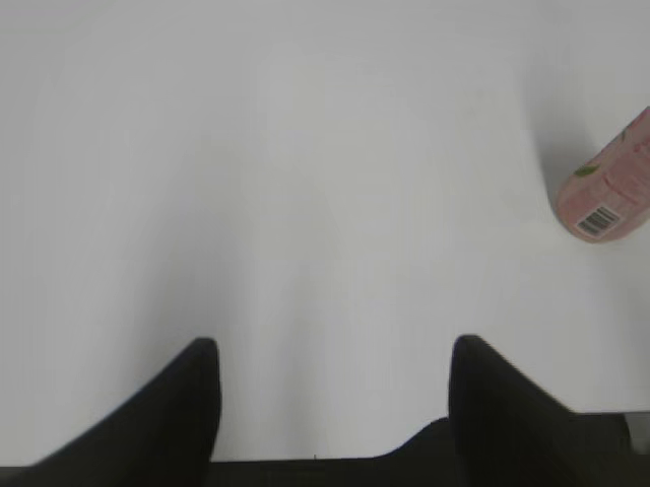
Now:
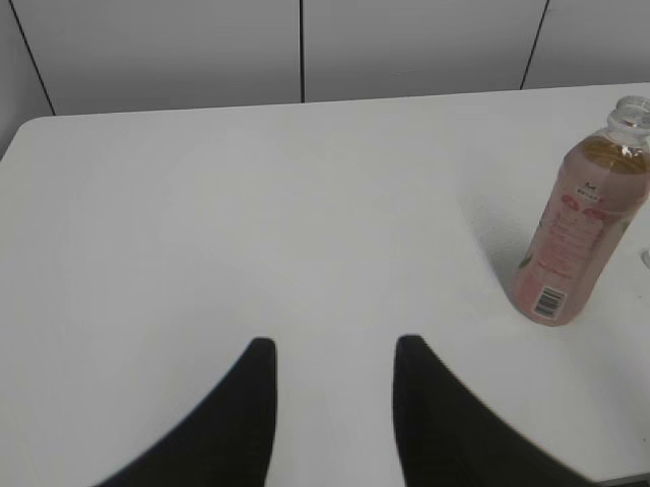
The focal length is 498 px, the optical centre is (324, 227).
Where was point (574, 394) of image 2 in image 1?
[596, 321]
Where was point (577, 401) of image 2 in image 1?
[597, 328]
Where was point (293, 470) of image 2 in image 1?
[293, 358]
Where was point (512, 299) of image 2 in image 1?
[554, 207]
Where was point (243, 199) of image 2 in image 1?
[264, 32]
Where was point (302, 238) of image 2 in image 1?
[329, 97]
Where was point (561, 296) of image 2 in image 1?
[615, 219]
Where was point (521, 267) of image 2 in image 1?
[577, 175]
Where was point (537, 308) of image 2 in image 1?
[582, 224]
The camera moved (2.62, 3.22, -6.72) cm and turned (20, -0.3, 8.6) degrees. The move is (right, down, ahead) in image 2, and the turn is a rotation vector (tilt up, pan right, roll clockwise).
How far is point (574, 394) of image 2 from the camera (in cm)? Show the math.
Match in image 1: (596, 321)
Lens distortion: small
Without the rotation = (596, 321) rotated by (-20, 0.3, -8.6) degrees = (660, 471)
Parallax in x = 660 − 574 = 86 px
Pixels from centre = 660 − 324 = 336 px
Depth = (focal length × move right − pixels from centre × move ahead) ÷ parallax = (498 × 2.62 − 336 × (-6.72)) ÷ 86 = (1304.76 − (-2257.92)) ÷ 86 = 3562.68 ÷ 86 = 41.4 cm
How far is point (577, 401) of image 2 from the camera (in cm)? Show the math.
Match in image 1: (597, 328)
Lens distortion: small
Without the rotation = (597, 328) rotated by (-20, 0.3, -8.6) degrees = (664, 480)
Parallax in x = 664 − 577 = 87 px
Pixels from centre = 664 − 324 = 340 px
Depth = (focal length × move right − pixels from centre × move ahead) ÷ parallax = (498 × 2.62 − 340 × (-6.72)) ÷ 87 = (1304.76 − (-2284.8)) ÷ 87 = 3589.56 ÷ 87 = 41.3 cm
